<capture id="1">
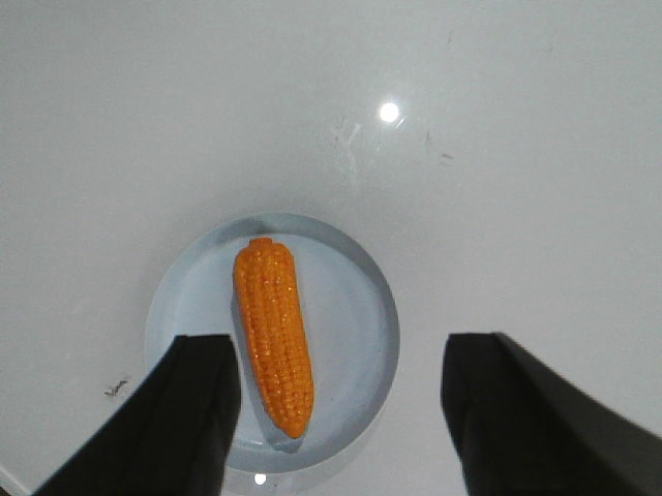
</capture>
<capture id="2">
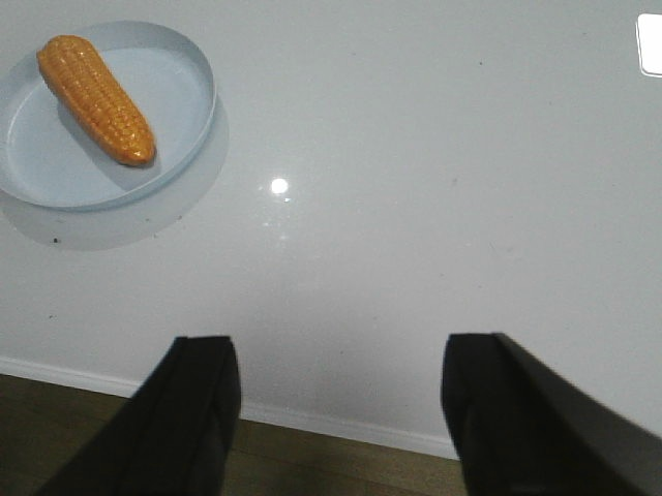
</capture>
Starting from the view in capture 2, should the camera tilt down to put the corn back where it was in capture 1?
no
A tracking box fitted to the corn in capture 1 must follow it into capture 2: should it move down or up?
up
